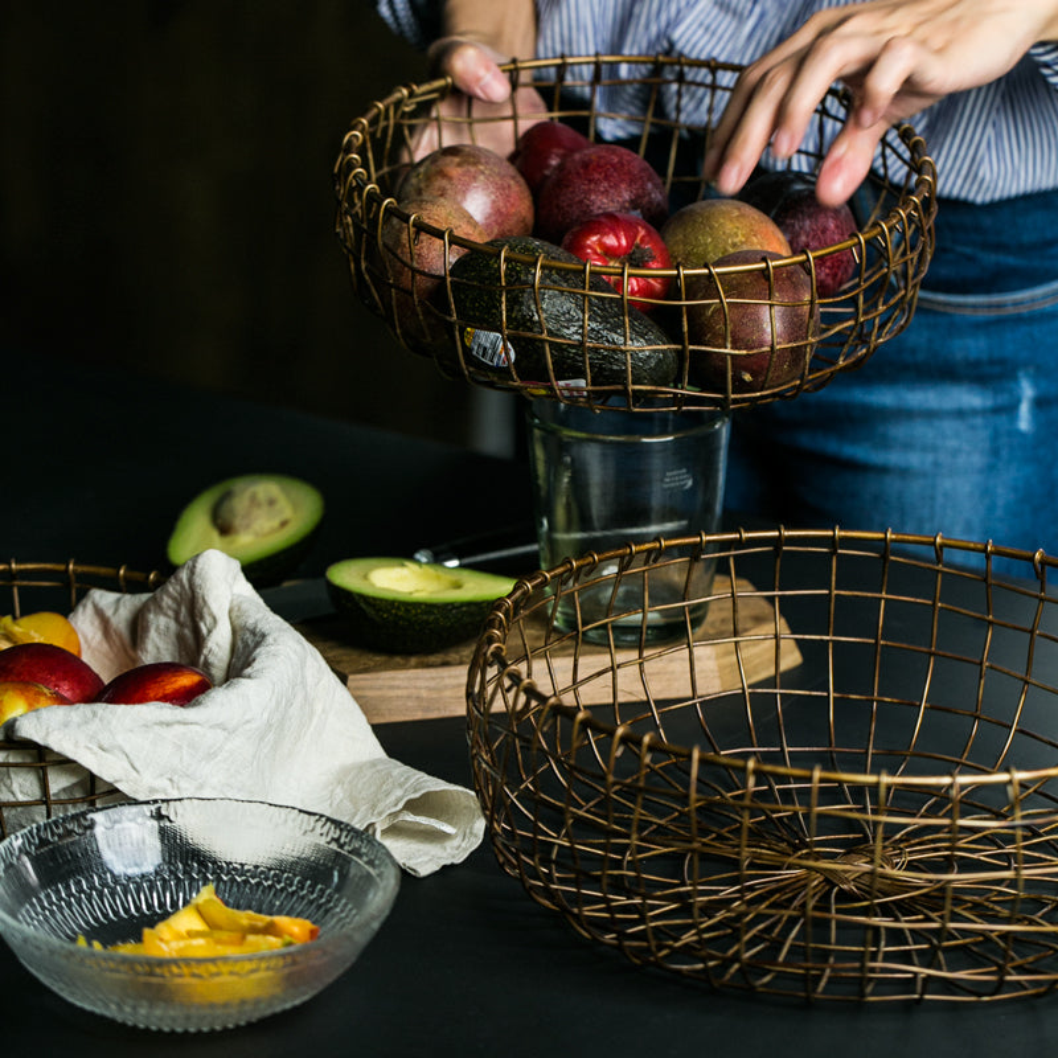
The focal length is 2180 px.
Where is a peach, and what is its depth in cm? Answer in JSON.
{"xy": [156, 684], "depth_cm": 99.3}
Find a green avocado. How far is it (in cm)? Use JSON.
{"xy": [553, 320], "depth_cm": 103.7}
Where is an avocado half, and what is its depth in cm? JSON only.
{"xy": [411, 602], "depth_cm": 114.3}
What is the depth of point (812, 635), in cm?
120.9
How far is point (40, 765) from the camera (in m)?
0.932
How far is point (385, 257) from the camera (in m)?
1.101
